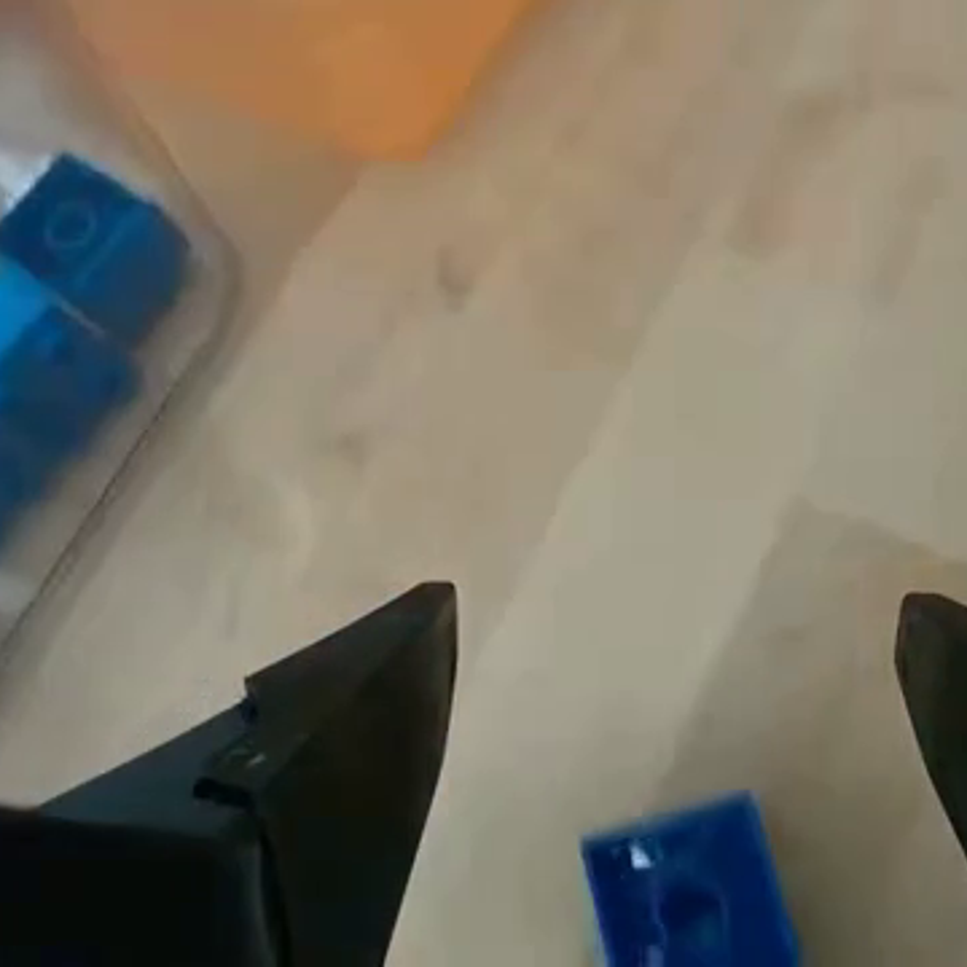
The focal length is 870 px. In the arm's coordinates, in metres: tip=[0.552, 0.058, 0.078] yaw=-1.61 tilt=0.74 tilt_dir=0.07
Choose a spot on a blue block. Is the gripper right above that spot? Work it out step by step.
Blue block: at (678, 879)
Where the gripper would land: (692, 718)
Gap right in the picture ≈ -0.004 m
Gap up in the picture ≈ -0.029 m
Picture right, in the arm's axes = (cos(yaw), sin(yaw)) = (cos(-1.61), sin(-1.61)) = (-0.039, -0.999)
Picture up, in the arm's axes = (-sin(yaw), cos(yaw)) = (0.999, -0.039)
Move = gap right × picture right + gap up × picture up = -0.004 × (-0.039, -0.999) + (-0.029) × (0.999, -0.039) = (-0.029, 0.005) m
Goal = tip + move = (0.552, 0.058) + (-0.029, 0.005) = (0.523, 0.063) m
Distance to move = √((-0.029)² + 0.005²) = 0.029 m
Lined up (within 0.02 m)? 0.029 ≥ 0.02, so no
